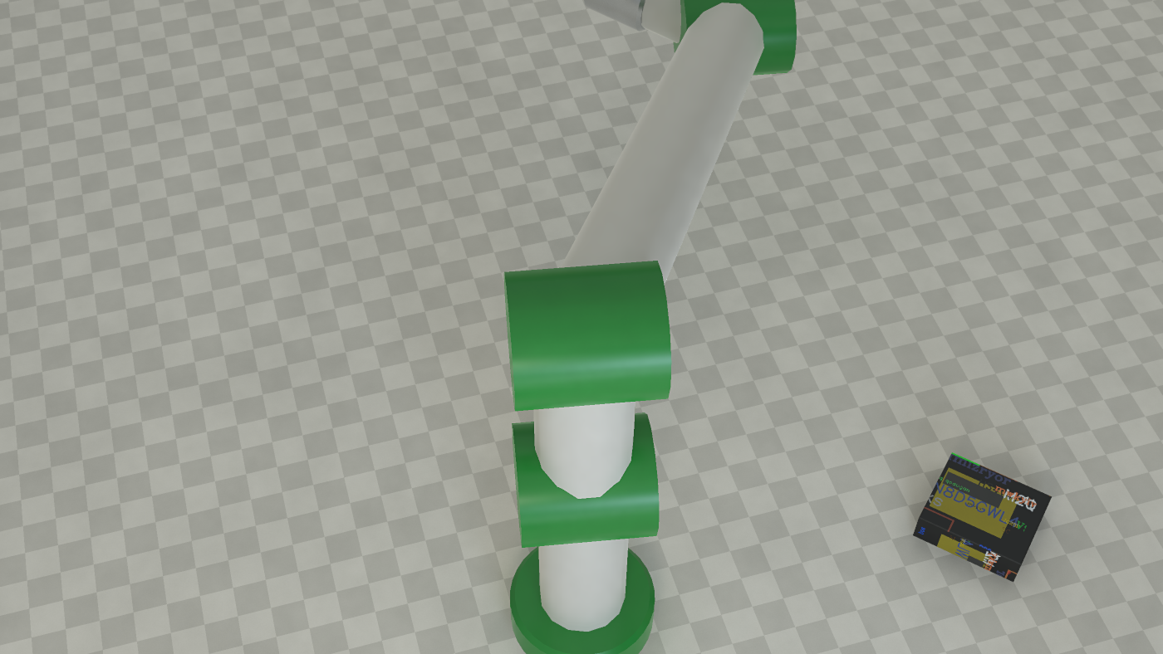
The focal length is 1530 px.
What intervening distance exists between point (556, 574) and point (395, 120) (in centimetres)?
60.6

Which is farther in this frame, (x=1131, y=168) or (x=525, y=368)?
(x=1131, y=168)

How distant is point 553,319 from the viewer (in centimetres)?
86.6

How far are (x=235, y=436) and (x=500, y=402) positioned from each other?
224 mm

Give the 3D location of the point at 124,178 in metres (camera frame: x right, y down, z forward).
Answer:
(-0.440, -0.143, 1.467)

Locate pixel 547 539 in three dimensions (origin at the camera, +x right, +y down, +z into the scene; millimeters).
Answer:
(-22, 141, 1006)

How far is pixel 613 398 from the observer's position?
2.929 ft

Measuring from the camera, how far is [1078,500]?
1.247 metres

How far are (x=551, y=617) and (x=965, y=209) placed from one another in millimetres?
596

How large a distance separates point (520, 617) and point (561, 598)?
0.175 feet

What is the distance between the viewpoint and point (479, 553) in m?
1.213

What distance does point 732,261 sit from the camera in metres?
1.406

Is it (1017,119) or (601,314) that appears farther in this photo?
(1017,119)

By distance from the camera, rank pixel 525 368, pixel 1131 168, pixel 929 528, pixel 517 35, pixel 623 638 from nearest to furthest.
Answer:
pixel 525 368 < pixel 623 638 < pixel 929 528 < pixel 1131 168 < pixel 517 35

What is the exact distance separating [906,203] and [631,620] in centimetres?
53.5

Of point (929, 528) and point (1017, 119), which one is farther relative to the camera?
point (1017, 119)

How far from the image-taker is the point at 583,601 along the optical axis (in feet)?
3.596

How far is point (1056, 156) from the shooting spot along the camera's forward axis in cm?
149.3

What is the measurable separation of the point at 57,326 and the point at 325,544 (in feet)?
1.120

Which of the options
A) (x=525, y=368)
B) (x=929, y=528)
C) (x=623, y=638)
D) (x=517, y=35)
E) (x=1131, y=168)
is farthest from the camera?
(x=517, y=35)

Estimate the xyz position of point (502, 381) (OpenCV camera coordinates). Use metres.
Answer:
(-0.069, 0.047, 1.319)

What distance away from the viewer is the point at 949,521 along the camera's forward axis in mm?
1201

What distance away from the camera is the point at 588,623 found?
1123mm
